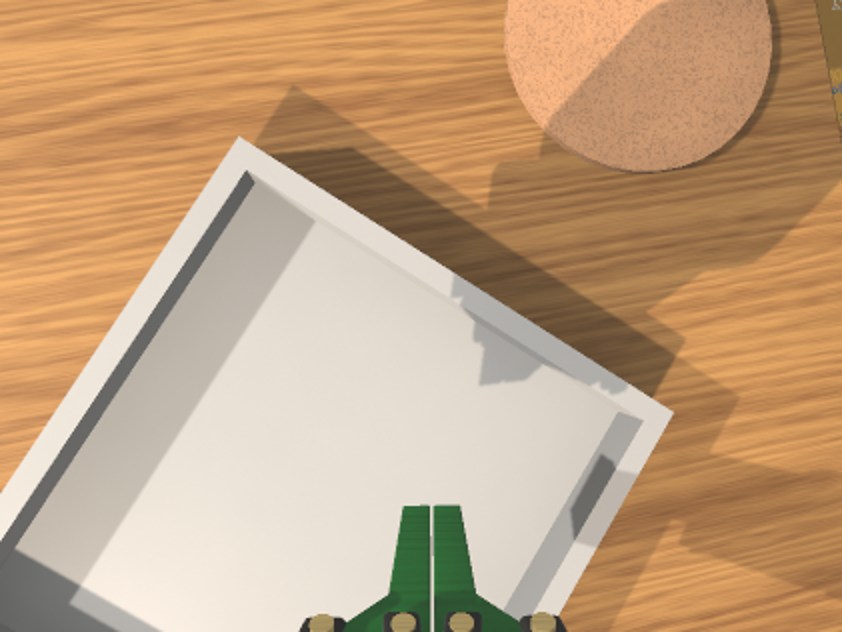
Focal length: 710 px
Distance, please: fingertips to the coaster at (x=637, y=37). In cm, please. Answer in a sentence. Answer: Distance is 16.7 centimeters.
Determine whether the gripper is lined up with the tray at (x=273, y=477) to a tolerance of 2 centimeters. Answer: No
how much sideways and how much vertical for the gripper to target the surface at (x=657, y=27)
In cm, please. Answer in a sentence. Answer: Move 7.4 centimeters right and 11.6 centimeters up to align with the surface at (x=657, y=27).
From the wrist camera, does the surface at (x=569, y=179) show up left or right of the gripper? Answer in a sentence. Answer: That's right.
